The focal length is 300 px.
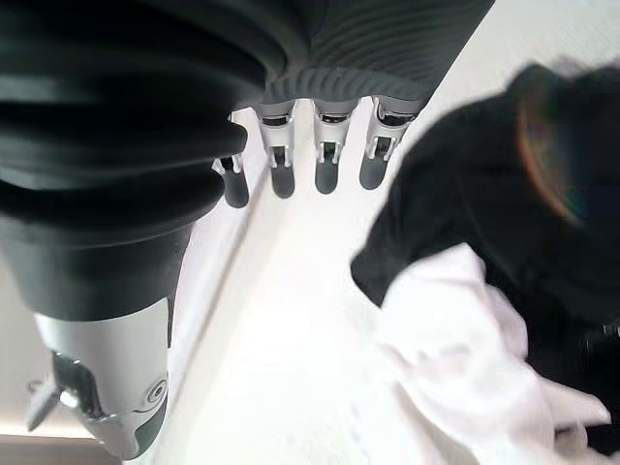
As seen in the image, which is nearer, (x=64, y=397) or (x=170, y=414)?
(x=64, y=397)

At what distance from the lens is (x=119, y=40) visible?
0.139ft

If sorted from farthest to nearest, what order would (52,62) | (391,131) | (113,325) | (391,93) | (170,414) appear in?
(170,414)
(391,131)
(391,93)
(113,325)
(52,62)

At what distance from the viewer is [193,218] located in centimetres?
6.6

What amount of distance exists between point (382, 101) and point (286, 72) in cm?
4.7

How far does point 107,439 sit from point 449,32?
13.5 cm

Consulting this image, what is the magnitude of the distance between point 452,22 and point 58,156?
0.283 ft

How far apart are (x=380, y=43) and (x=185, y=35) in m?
0.051

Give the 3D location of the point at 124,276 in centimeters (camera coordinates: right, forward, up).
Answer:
(-3.5, 6.2, -0.6)

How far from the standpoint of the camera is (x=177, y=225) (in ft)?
0.202

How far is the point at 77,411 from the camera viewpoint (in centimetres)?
7.1

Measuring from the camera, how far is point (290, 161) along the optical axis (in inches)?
6.61

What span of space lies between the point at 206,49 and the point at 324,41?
0.120ft

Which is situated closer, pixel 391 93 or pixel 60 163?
pixel 60 163

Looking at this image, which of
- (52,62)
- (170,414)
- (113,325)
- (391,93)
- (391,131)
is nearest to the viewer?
(52,62)

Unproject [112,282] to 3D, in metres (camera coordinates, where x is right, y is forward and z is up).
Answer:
(-0.037, 0.061, -0.007)

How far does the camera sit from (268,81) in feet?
0.249

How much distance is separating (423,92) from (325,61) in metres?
0.036

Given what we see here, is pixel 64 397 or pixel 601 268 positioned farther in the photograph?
pixel 601 268

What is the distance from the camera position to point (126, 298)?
0.215 feet

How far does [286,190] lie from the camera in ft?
0.607

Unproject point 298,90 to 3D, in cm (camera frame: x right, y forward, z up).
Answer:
(0.1, 9.6, 5.0)

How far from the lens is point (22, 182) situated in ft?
0.154
